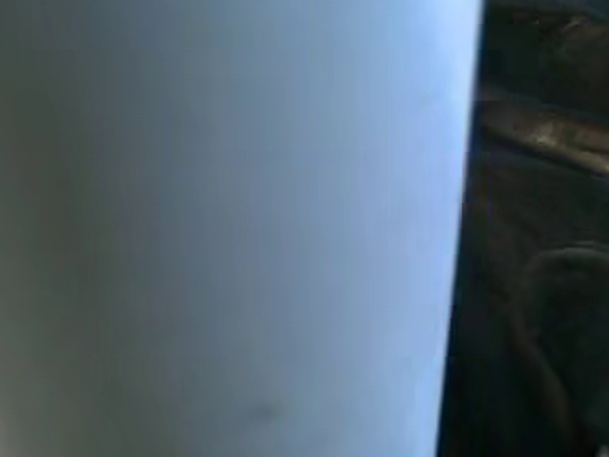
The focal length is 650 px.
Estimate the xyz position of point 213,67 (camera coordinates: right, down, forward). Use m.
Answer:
(-0.007, -0.012, 0.048)

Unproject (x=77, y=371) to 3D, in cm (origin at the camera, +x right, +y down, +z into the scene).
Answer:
(-2.0, 1.3, 5.6)

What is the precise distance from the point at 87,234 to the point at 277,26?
2.2 centimetres

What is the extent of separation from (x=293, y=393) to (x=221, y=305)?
12mm

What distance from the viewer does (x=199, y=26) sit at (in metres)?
0.05

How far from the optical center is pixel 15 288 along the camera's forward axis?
0.05m

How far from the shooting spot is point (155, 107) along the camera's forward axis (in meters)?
0.05

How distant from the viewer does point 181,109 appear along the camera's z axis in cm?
4.8

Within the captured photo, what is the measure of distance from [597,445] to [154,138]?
0.179 feet

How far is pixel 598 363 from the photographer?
2.88 inches

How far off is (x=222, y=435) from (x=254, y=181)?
0.03 meters

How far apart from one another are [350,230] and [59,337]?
2.7 centimetres

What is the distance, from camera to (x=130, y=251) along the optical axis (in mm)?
52

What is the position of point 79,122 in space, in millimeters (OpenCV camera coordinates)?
(-17, -8, 47)

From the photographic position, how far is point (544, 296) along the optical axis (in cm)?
8.4

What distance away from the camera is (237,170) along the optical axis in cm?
5.1

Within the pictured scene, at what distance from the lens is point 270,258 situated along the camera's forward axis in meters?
0.06
